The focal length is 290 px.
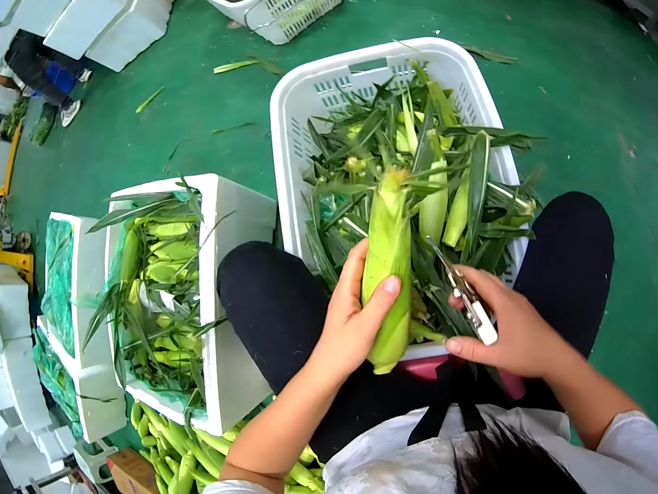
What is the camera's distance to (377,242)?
0.868ft

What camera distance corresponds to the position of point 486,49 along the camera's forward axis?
2.263ft

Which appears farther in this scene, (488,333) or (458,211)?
(458,211)

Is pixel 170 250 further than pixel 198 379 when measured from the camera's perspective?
Yes

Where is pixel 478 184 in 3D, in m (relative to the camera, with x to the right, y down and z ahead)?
(0.231, -0.097, 0.405)

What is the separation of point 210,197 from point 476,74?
587 mm

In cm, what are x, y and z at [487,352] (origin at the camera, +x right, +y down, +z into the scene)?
(14.4, 9.5, 22.7)

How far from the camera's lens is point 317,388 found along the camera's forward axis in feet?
0.910

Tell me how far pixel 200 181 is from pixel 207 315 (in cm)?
28.5

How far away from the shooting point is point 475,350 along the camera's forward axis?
0.763 feet

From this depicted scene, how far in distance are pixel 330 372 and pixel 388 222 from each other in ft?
0.508

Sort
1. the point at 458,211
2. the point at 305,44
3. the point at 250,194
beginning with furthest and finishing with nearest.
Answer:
the point at 305,44
the point at 250,194
the point at 458,211

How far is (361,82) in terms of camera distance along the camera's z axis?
59.0cm

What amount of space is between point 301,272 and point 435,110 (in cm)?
42.4

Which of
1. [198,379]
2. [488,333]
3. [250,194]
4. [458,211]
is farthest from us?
[250,194]

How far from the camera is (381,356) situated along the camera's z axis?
12.24 inches

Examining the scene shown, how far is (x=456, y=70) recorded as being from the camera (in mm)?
492

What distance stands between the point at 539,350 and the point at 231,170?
3.107ft

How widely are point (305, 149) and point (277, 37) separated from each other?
59.3cm

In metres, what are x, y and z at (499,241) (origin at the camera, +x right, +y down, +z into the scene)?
(0.278, -0.010, 0.422)

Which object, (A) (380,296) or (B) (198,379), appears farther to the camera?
(B) (198,379)

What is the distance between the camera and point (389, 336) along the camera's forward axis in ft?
0.959

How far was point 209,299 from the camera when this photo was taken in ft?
1.837
